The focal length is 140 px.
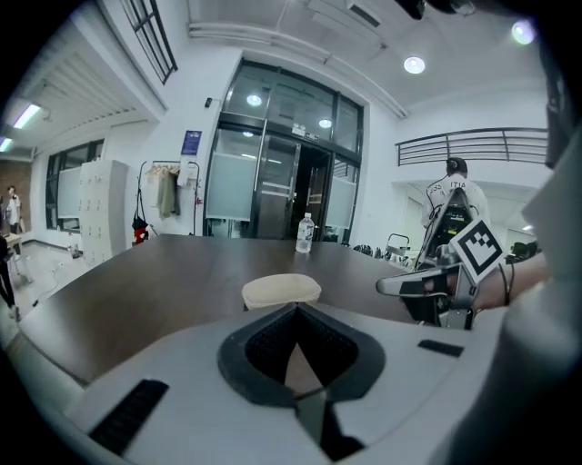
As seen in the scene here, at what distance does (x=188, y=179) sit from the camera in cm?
185.2

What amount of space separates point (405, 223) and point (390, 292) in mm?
5131

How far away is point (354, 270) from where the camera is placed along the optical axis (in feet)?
1.782

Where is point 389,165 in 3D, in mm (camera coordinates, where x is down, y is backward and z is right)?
(-1944, -3180, 2726)

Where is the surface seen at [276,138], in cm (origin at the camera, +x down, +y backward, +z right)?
(-197.7, -248.2, -33.4)

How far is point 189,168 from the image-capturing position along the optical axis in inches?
70.90

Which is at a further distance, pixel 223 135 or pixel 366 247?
pixel 366 247

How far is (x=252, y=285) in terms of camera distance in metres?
0.260

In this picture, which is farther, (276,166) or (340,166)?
(340,166)

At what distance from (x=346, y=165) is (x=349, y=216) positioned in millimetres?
1330

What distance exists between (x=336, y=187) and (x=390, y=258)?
2406mm

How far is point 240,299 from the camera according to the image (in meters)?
0.278

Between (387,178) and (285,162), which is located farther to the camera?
(387,178)

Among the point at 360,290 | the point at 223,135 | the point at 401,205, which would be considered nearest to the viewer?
the point at 360,290

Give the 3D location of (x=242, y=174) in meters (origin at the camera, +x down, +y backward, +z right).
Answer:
(-1.159, -2.460, -0.986)

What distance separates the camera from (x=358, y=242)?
327.1cm

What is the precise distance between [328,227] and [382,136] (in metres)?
3.028

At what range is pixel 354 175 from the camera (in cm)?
330.1

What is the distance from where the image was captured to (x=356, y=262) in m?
0.639

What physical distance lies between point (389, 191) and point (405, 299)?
14.021 feet

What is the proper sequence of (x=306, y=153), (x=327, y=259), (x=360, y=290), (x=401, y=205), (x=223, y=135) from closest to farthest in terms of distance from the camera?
(x=360, y=290), (x=327, y=259), (x=223, y=135), (x=306, y=153), (x=401, y=205)

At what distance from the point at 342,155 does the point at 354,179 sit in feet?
2.347

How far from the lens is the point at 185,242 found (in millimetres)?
571
